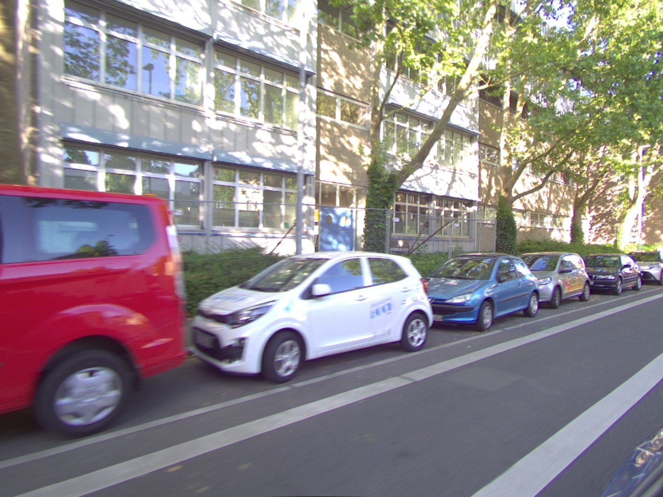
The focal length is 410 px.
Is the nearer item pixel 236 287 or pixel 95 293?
pixel 95 293

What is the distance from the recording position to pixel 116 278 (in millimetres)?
3516

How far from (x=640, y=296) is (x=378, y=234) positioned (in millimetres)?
8508

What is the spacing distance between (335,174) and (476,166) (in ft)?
35.8

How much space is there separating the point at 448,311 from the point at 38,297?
6587 mm

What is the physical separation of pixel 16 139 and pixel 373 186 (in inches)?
386

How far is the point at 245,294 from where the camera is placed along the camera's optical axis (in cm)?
498

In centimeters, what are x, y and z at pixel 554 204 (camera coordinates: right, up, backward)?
(1808, 348, -3402)

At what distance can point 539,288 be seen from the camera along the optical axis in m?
9.83

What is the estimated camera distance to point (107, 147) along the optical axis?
37.4 ft

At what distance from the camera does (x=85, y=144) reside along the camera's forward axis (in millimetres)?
11027

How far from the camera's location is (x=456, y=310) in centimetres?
763

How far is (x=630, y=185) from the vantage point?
4213 centimetres

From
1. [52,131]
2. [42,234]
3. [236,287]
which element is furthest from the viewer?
[52,131]

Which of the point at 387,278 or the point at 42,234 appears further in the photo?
the point at 387,278

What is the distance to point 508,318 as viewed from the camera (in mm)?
9000

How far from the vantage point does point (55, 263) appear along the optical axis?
319cm

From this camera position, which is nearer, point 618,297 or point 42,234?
point 42,234

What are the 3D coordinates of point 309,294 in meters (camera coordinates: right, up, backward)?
(-0.27, -0.54, -5.02)

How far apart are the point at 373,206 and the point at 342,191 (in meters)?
7.46

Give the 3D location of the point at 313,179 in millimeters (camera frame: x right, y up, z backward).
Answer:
(-716, 2633, -16214)

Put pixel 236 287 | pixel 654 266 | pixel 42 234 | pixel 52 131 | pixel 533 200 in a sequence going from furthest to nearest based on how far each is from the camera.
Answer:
pixel 533 200
pixel 654 266
pixel 52 131
pixel 236 287
pixel 42 234

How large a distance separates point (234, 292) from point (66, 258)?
2.14 meters
